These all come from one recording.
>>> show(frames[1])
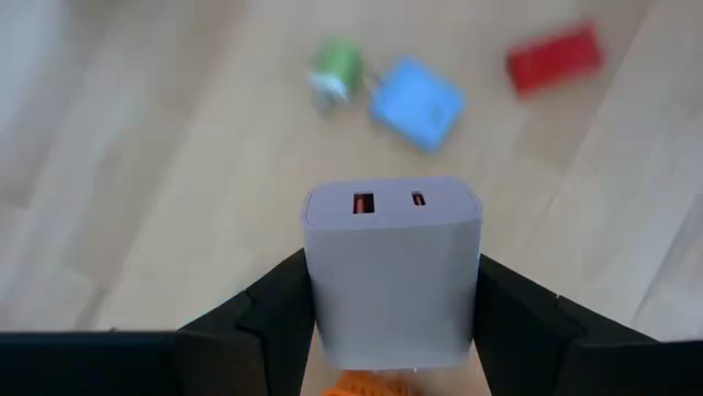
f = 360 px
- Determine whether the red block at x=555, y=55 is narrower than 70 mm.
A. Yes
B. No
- A
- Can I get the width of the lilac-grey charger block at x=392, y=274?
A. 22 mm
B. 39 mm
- B
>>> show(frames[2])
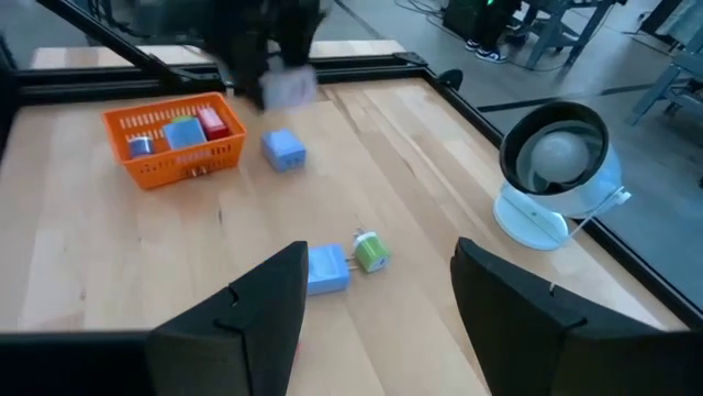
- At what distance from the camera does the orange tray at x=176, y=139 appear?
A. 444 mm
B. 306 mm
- A
